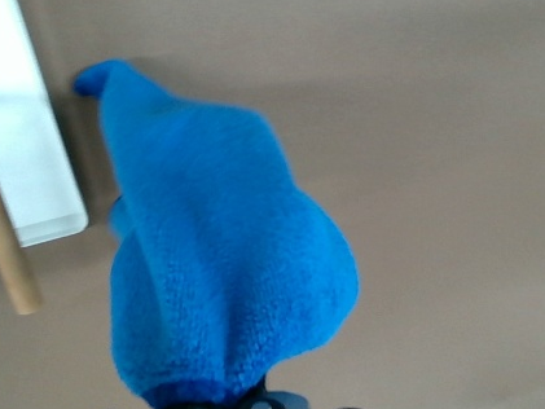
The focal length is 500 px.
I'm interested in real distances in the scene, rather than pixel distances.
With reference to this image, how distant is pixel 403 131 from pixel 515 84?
122 mm

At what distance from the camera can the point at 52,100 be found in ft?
1.133

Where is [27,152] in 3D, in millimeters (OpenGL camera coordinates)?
(-171, 37, -348)

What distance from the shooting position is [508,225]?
1.698 ft

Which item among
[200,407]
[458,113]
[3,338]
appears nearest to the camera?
[200,407]

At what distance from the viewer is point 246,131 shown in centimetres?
18.2

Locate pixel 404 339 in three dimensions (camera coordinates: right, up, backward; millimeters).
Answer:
(138, -141, -531)

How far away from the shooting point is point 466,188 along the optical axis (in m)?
0.484

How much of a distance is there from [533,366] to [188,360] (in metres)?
0.616

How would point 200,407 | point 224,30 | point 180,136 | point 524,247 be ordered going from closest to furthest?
point 200,407 → point 180,136 → point 224,30 → point 524,247

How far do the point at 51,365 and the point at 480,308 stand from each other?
0.430 m

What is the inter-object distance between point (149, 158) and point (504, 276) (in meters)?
0.479

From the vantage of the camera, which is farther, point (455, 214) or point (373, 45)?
point (455, 214)

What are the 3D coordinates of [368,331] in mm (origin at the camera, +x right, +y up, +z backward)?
(97, -128, -511)

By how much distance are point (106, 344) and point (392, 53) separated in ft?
1.122

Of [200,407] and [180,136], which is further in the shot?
[180,136]

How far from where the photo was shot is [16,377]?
41.5cm

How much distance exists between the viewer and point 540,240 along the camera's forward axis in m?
0.539

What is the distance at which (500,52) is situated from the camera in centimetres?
44.0

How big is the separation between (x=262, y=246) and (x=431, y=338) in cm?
45.2

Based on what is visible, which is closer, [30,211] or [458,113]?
[30,211]

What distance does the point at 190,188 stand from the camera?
6.39 inches

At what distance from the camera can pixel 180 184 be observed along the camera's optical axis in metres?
0.164
